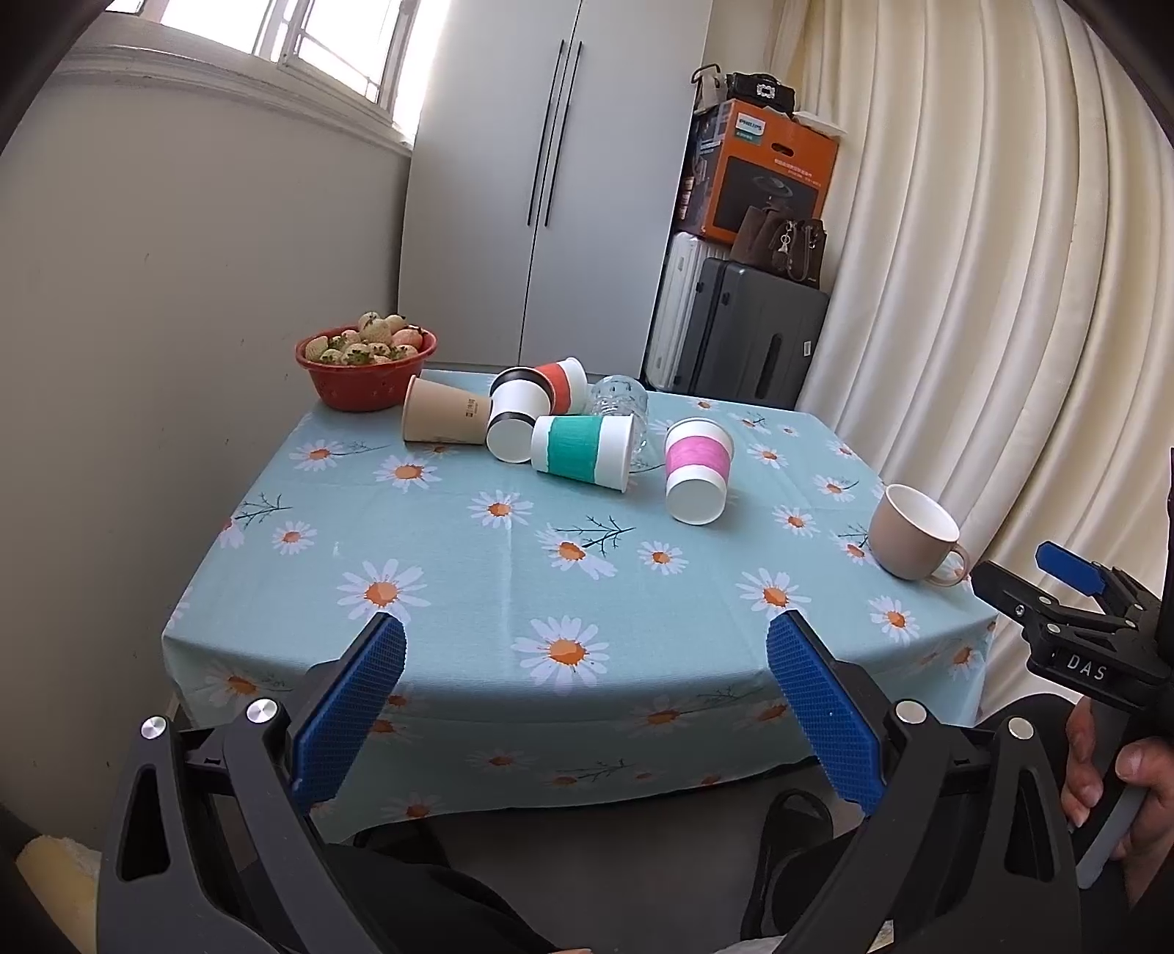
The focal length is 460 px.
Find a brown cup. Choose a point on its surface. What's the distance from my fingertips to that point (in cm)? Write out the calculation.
Where the fingertips would meet: pixel (589, 609), depth ≈ 13.1 cm
Brown cup: pixel (438, 412), depth ≈ 43.4 cm
Ahead = object depth − fingertip depth = 43.4 − 13.1 = 30.3 cm
Right of the fingertips ≈ -15.2 cm
Down from the fingertips ≈ -11.4 cm
Distance = √(ahead² + right² + down²) = √(30.3² + (-15.2)² + (-11.4)²) = 35.8 cm
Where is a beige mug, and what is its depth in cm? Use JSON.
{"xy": [915, 534], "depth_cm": 36.0}
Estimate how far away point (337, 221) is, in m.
0.905
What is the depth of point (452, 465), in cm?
44.0
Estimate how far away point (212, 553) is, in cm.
27.3
